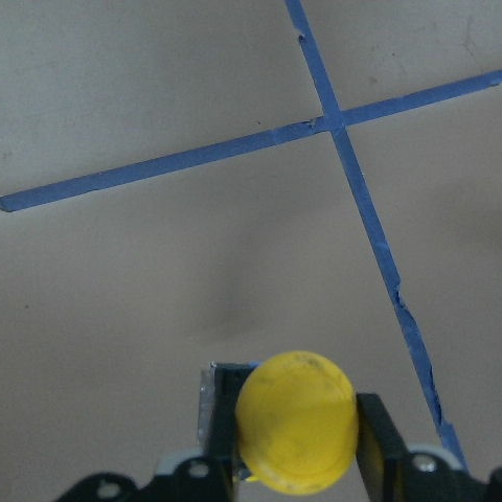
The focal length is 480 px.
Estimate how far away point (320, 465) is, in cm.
13.7
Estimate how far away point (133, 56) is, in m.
0.291
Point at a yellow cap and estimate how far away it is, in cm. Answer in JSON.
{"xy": [296, 415], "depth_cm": 13.9}
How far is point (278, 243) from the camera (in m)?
0.281
